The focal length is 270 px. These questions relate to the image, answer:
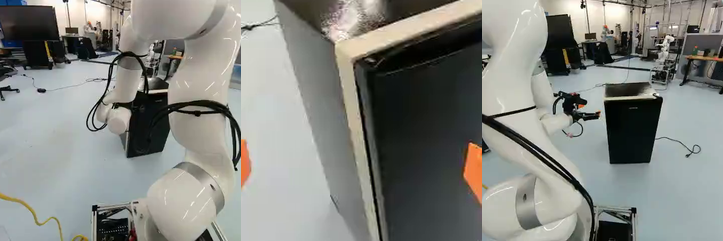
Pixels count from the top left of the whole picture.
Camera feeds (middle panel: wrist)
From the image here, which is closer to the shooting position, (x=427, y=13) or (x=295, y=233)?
(x=427, y=13)

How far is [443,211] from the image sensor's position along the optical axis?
61.7 cm

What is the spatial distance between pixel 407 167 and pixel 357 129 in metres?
0.104

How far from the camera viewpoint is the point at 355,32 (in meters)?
0.384

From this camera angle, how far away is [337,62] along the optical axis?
1.247 ft

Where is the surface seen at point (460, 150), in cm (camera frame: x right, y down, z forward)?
(18.1, 5.3, 51.0)

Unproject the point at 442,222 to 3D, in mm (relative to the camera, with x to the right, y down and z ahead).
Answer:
(180, 224, 640)

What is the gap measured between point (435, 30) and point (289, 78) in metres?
1.661

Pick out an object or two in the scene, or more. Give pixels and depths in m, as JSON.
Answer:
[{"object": "cream strip", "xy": [359, 121], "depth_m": 0.403}]

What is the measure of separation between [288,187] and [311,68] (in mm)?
787

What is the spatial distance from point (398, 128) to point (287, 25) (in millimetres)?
345

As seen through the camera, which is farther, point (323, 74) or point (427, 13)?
point (323, 74)

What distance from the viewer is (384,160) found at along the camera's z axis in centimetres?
41.3

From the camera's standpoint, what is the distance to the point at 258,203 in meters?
1.142

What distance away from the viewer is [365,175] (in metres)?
0.499

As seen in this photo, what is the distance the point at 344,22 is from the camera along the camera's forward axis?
1.378 feet

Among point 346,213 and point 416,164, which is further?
point 346,213

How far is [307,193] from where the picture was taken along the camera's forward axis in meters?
1.152
